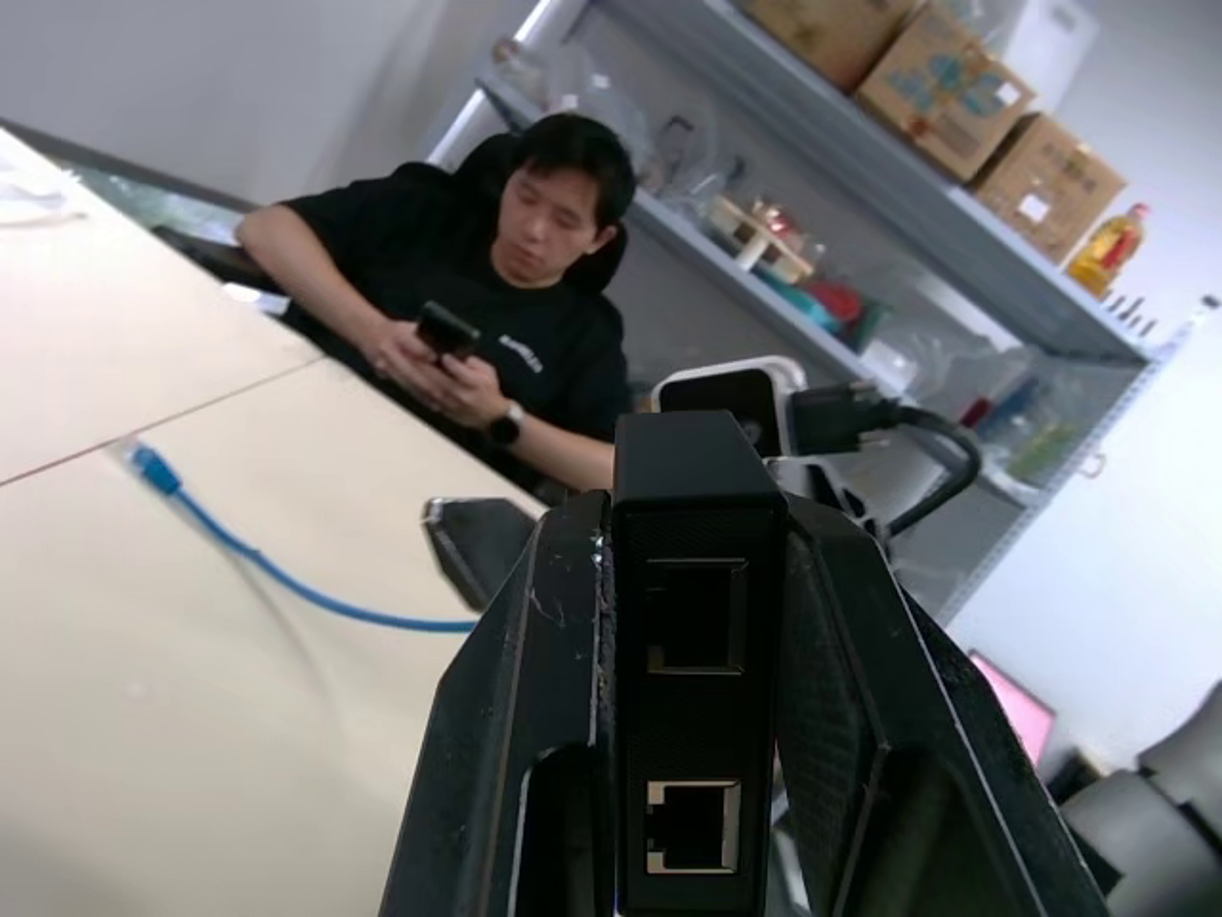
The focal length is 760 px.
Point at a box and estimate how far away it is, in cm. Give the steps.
Pixel: (940, 90)
Edge pixels: (892, 48), (1005, 137)
Apparent size = √((1005 − 892)² + (137 − 48)²) = 144 px
Real size ≈ 25.2 cm
Depth = focal length × real size / apparent size = 760 × 25.2 / 144 = 133.0 cm
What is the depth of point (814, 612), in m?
0.071
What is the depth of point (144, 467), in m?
0.376
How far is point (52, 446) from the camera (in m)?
0.347
